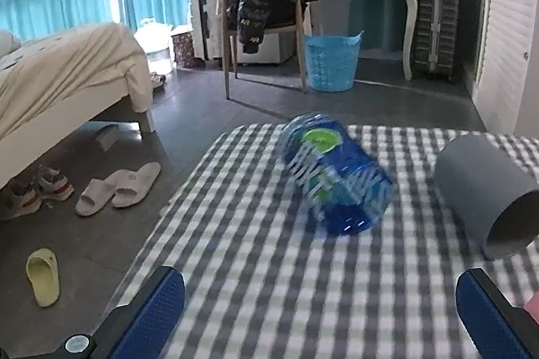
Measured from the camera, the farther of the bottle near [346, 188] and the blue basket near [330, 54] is the blue basket.
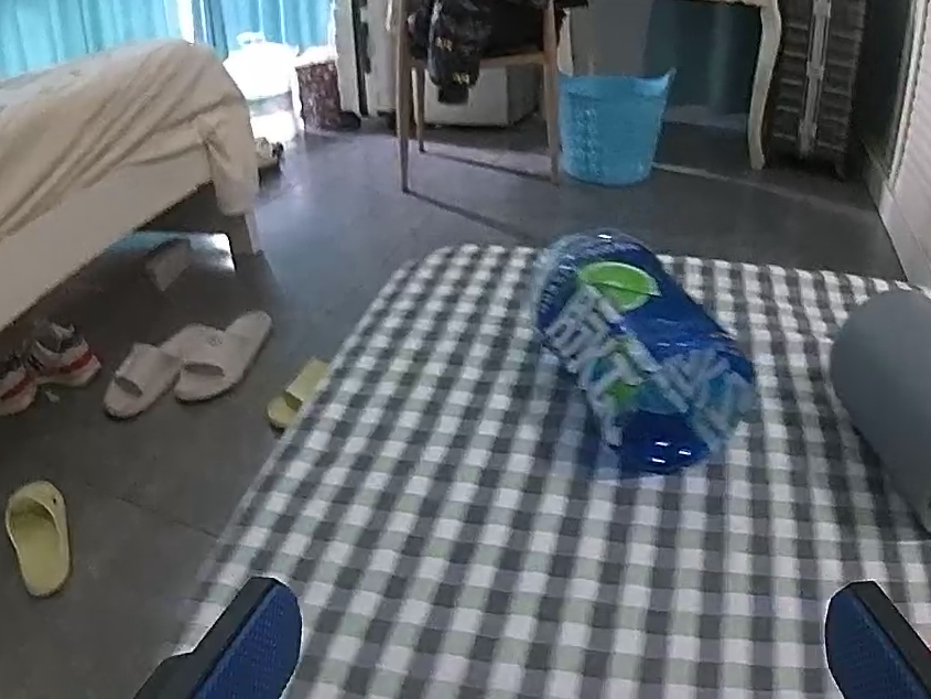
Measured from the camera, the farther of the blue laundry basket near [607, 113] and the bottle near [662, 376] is the blue laundry basket.
